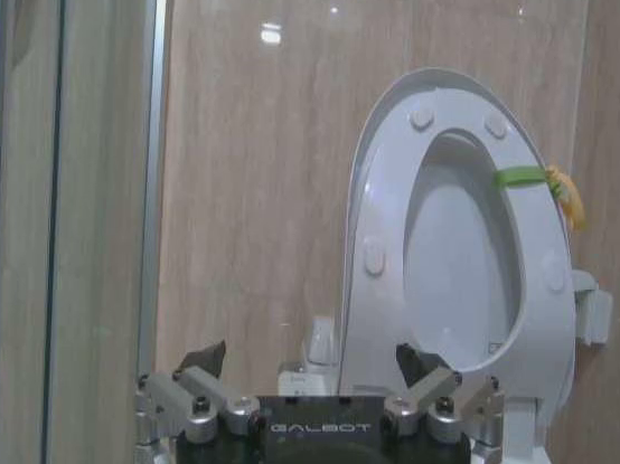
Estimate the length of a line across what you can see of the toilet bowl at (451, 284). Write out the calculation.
Physical span ≈ 36.1 cm
Edges: (345, 277), (573, 292)
Span in the image = sqrt((573 - 345)^2 + (292 - 277)^2) = 228 px
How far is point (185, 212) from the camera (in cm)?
88.9
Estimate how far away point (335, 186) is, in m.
0.912
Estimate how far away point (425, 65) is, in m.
0.914
